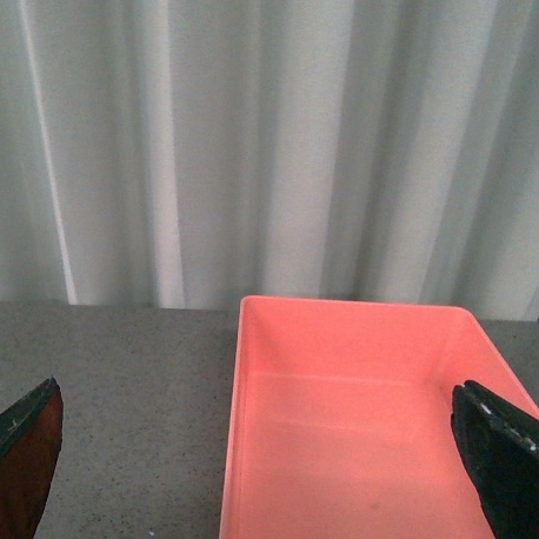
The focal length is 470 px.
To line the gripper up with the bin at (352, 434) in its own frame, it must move 30 centimetres down.
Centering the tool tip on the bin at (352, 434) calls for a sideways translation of 14 centimetres right.
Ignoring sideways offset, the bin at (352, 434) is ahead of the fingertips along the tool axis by 26 centimetres.
